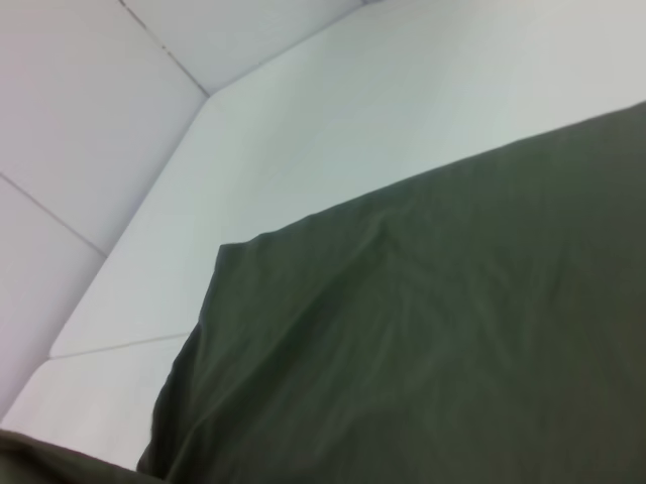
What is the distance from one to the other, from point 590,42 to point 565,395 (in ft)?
1.09

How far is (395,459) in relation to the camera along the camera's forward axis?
37.5 cm

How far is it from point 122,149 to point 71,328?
1.057 feet

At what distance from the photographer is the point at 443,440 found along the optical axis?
0.36m

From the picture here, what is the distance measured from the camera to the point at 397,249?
20.04 inches

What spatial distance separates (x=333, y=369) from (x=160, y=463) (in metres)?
0.17

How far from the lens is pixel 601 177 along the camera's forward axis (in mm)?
417

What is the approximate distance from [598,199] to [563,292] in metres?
0.07

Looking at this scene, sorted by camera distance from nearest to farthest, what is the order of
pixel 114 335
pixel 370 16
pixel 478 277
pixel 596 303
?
pixel 596 303 → pixel 478 277 → pixel 114 335 → pixel 370 16

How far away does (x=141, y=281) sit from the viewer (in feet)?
2.69

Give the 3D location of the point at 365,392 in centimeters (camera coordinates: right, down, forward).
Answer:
(2.6, 10.3, 42.6)

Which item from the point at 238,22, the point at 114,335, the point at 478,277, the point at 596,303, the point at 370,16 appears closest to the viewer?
the point at 596,303

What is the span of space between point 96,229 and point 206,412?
56.8cm

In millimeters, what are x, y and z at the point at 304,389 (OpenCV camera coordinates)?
(-19, 111, 467)

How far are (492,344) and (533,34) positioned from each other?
34.8cm

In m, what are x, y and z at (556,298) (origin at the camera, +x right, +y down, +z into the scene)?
(0.139, 0.033, 0.376)

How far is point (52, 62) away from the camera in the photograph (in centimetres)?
96.2

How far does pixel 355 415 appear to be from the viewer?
418mm

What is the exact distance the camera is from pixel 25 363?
34.52 inches

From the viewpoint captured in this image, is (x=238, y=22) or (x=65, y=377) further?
(x=238, y=22)

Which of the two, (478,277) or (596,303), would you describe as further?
(478,277)

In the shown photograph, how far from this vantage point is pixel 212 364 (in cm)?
56.4

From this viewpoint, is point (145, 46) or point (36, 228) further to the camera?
point (145, 46)
